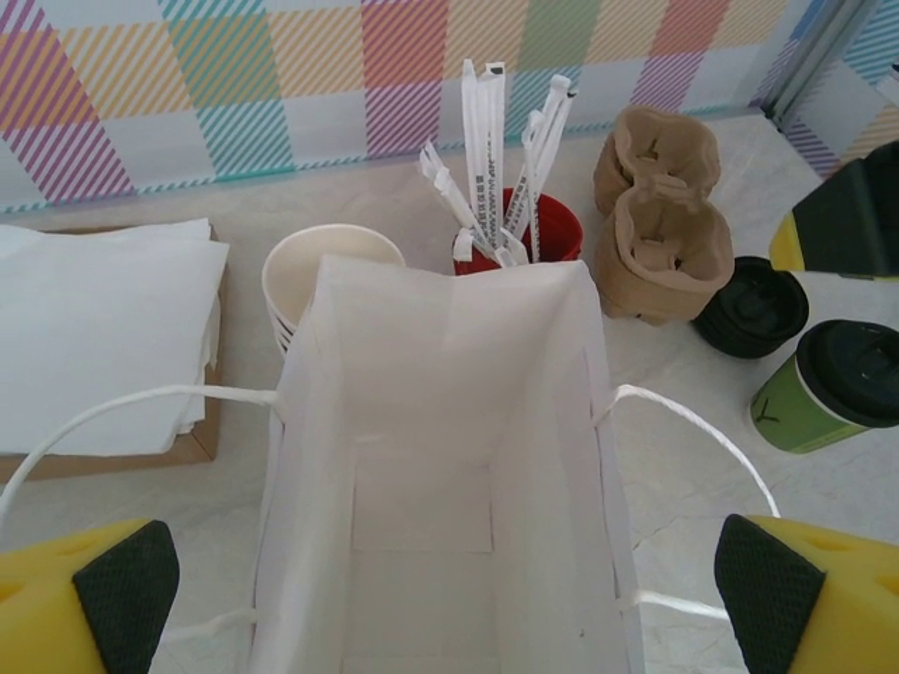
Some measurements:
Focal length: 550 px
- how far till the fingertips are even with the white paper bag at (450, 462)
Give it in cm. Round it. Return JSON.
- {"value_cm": 30}
